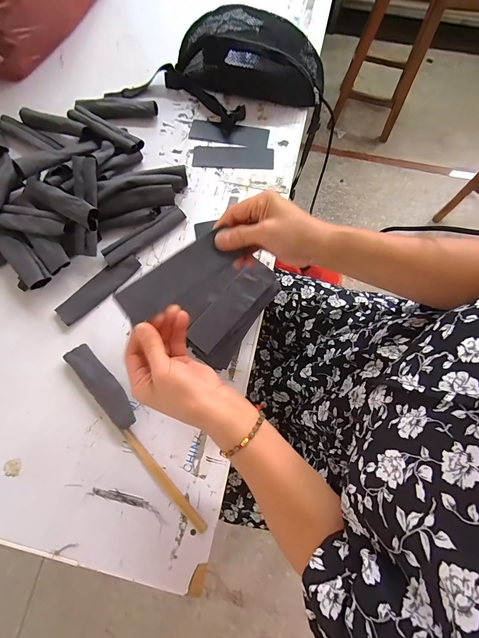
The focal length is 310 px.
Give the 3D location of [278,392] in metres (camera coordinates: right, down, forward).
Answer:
(0.068, 0.127, 0.540)

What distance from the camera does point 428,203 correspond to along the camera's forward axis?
1425 millimetres

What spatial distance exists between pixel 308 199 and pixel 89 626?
1795mm

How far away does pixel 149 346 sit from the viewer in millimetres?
328

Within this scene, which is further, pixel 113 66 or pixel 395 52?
pixel 395 52

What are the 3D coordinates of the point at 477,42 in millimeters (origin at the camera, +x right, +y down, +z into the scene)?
(1213, -1415, 1598)

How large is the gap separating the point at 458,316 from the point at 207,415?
9.71 inches

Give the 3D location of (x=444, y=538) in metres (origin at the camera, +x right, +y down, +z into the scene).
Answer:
(0.126, 0.135, 0.192)

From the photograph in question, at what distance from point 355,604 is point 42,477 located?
423 millimetres

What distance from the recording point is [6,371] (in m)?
0.487

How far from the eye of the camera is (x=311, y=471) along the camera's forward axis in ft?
1.140

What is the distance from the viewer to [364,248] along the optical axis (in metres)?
0.333

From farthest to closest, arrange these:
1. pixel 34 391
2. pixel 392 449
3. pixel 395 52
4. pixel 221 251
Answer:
pixel 395 52, pixel 34 391, pixel 221 251, pixel 392 449

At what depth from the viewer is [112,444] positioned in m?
0.454

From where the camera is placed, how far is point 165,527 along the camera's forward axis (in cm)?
42.5

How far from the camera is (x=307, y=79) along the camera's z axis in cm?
56.3

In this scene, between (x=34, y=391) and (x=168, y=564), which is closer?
(x=168, y=564)

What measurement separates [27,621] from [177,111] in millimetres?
1563

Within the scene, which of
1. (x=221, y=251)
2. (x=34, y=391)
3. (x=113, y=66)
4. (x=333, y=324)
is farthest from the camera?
(x=113, y=66)

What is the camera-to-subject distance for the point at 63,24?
62.3cm

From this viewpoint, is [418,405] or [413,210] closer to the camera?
[418,405]

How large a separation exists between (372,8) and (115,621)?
107.64 inches

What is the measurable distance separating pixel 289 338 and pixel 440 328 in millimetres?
343
